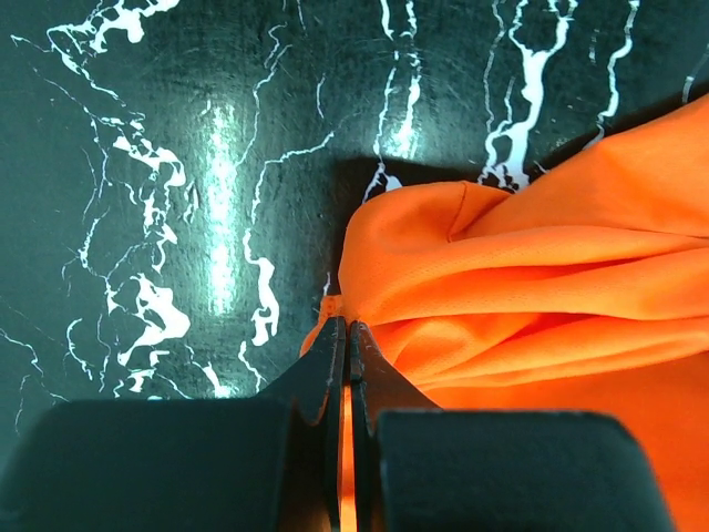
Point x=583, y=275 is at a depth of 186 mm.
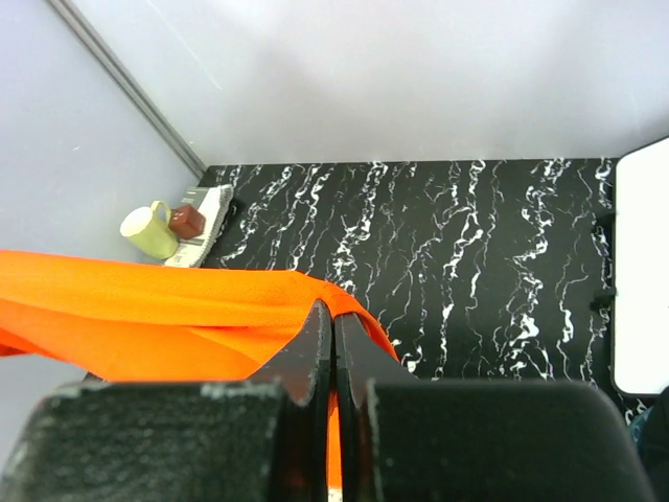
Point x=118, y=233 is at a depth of 949 mm.
